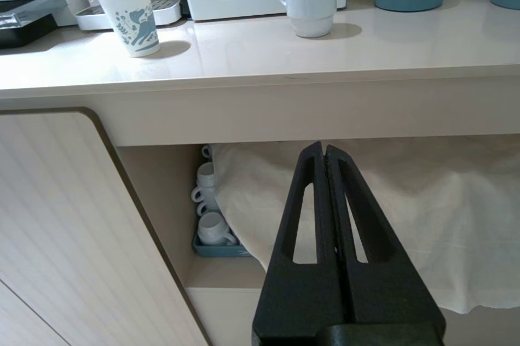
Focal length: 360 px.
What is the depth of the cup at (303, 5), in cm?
51.1
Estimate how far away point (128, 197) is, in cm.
58.6
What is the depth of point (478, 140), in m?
0.755
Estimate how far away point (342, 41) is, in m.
0.514
